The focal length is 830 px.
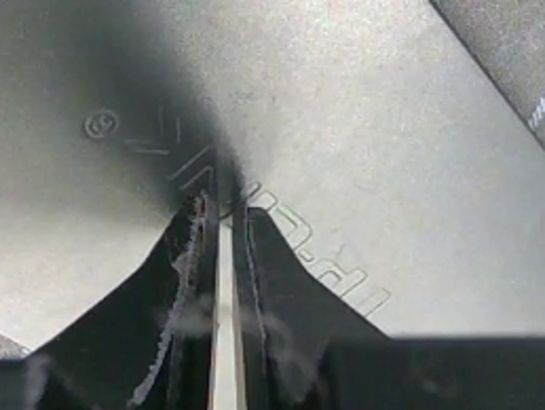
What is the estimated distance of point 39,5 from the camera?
11.8cm

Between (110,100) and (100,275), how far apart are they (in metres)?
0.04

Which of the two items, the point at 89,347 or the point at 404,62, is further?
the point at 404,62

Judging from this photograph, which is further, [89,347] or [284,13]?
[284,13]

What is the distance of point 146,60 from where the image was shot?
0.425 feet

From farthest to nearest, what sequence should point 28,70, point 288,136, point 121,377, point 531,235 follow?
point 531,235, point 288,136, point 28,70, point 121,377

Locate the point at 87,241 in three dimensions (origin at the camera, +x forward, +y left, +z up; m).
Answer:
(0.148, 0.033, -0.006)

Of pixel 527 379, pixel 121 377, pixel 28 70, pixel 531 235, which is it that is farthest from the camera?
pixel 531 235

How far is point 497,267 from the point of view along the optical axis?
185mm

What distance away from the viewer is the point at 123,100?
133 mm

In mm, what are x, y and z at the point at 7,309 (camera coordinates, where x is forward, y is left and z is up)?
(151, 48, -19)

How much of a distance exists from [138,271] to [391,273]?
78 millimetres

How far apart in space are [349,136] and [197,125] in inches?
1.14

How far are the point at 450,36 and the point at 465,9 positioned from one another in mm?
31

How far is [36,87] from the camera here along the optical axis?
0.13 metres

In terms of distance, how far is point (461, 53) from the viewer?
0.482ft

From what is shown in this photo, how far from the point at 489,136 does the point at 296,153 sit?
39mm

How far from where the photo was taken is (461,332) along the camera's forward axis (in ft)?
0.64

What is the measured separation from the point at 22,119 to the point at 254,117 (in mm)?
39

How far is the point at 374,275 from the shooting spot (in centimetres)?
17.5

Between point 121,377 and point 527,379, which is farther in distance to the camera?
point 121,377

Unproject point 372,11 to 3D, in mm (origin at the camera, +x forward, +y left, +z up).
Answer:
(136, -17, 32)

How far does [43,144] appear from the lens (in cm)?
13.3
